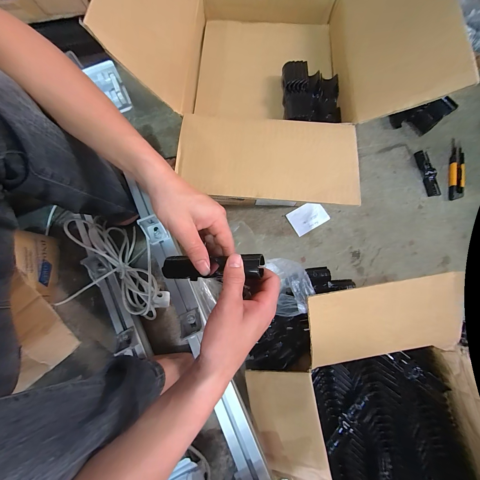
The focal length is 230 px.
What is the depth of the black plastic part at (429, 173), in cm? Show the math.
Opposite edges: (420, 150), (436, 196)
Actual span parallel to the image plane ≈ 13.2 cm
Span in pixels = sqrt((436 - 420)^2 + (196 - 150)^2) = 49 px
Distance from the camera = focal length * actual span / span in pixels = 230 * 13.2 / 49 = 62.0 cm
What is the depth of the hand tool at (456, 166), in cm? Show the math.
Opposite edges: (454, 139), (454, 200)
Actual span parallel to the image plane ≈ 16.2 cm
Span in pixels = 200 - 139 = 61 px
Distance from the camera = focal length * actual span / span in pixels = 230 * 16.2 / 61 = 61.1 cm
